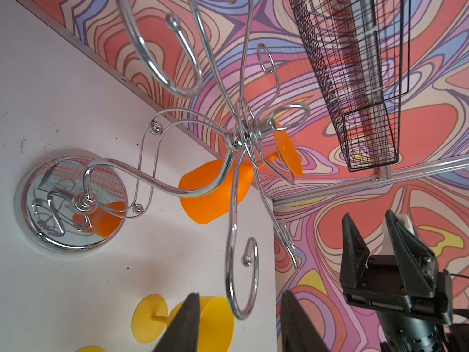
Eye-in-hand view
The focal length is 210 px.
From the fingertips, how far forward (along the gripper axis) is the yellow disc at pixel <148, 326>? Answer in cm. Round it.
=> 18
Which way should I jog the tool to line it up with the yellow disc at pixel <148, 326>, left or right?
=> left
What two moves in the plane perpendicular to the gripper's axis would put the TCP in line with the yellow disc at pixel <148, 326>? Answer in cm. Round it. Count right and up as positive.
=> -16, -31
